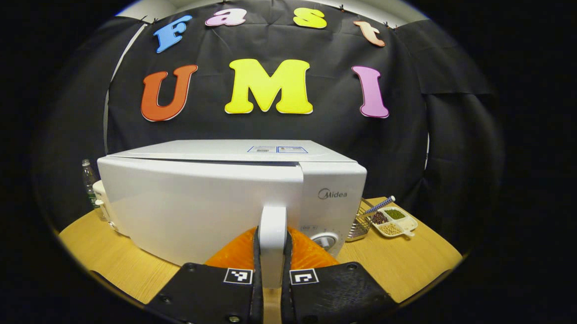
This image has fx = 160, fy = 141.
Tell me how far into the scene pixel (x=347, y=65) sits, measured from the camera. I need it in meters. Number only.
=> 0.591
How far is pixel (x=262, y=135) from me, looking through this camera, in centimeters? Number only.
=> 60.2
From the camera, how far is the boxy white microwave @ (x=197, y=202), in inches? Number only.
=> 5.4
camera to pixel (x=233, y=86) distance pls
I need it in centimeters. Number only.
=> 54.6
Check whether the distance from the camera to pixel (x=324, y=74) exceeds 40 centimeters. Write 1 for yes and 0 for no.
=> 1
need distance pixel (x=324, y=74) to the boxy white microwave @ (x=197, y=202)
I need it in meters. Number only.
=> 0.712
